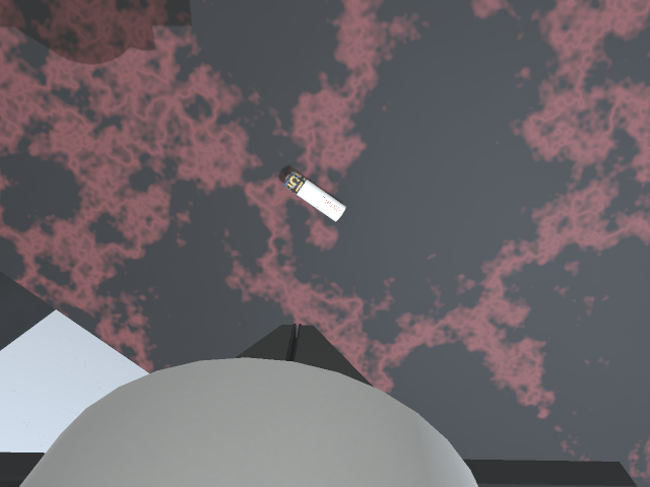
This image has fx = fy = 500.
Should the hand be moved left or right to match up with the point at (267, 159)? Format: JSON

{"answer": "left"}

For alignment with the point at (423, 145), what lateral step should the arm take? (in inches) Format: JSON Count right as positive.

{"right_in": 3}

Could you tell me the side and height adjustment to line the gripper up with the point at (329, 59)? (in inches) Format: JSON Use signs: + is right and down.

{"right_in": 0, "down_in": -3}

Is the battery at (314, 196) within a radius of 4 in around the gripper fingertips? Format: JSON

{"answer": false}

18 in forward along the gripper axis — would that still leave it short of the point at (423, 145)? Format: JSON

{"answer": false}

